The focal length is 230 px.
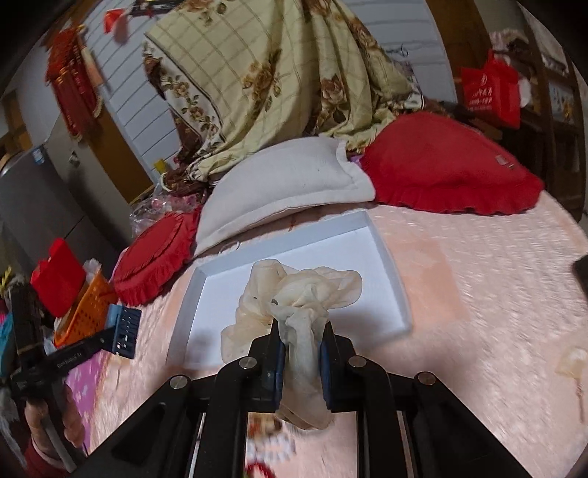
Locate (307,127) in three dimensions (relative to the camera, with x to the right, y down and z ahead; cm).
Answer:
(4.4, -53.2, 79.2)

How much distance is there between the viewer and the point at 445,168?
0.305m

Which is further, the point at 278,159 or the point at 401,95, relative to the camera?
the point at 401,95

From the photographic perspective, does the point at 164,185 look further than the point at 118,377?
Yes

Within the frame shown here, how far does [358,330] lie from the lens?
0.248 m

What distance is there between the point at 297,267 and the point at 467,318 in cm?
25.7

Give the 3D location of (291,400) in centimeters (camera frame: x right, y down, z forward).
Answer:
(-0.2, 7.1, 10.1)

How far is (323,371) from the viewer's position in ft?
0.269

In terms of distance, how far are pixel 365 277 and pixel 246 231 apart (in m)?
0.309

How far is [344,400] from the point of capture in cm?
6.5

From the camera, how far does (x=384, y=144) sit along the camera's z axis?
1.359 ft

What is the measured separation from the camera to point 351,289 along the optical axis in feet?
0.484

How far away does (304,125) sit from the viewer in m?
0.760

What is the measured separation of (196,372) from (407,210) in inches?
16.94

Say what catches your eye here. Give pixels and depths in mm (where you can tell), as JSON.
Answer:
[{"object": "orange basket", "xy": [86, 313]}, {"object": "white box", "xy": [392, 279], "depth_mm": 265}, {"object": "cream dotted scrunchie", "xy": [294, 294], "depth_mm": 143}, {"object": "blue clip", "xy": [122, 329], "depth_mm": 201}]

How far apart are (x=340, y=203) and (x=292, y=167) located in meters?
0.115

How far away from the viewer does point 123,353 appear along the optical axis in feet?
0.624

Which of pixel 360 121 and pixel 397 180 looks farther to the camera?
pixel 360 121
